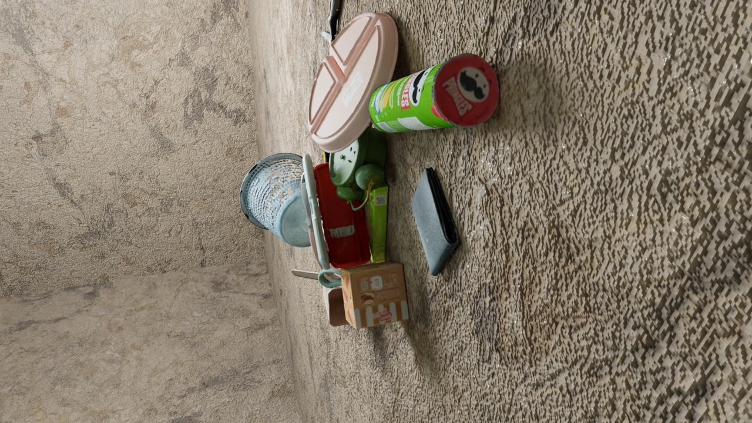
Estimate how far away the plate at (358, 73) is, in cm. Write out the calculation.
Edges: (385, 13), (320, 147)
Actual size ~ 23.2 cm
Size in the image = sqrt((385 - 320)**2 + (147 - 13)**2) = 149 px
Focal length ~ 540 px
Distance = focal length * actual size / size in the image = 540 * 23.2 / 149 = 84.1 cm
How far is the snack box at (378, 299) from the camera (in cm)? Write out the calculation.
Edges: (343, 299), (406, 291)
Actual size ~ 10.8 cm
Size in the image = sqrt((406 - 343)**2 + (299 - 291)**2) = 64 px
Distance = focal length * actual size / size in the image = 540 * 10.8 / 64 = 91.1 cm
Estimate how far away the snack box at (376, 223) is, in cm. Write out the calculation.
Edges: (377, 187), (375, 262)
Actual size ~ 13.6 cm
Size in the image = sqrt((377 - 375)**2 + (262 - 187)**2) = 75 px
Distance = focal length * actual size / size in the image = 540 * 13.6 / 75 = 97.9 cm
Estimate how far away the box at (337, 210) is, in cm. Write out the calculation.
Edges: (326, 162), (346, 268)
Actual size ~ 18.9 cm
Size in the image = sqrt((346 - 326)**2 + (268 - 162)**2) = 108 px
Distance = focal length * actual size / size in the image = 540 * 18.9 / 108 = 94.5 cm
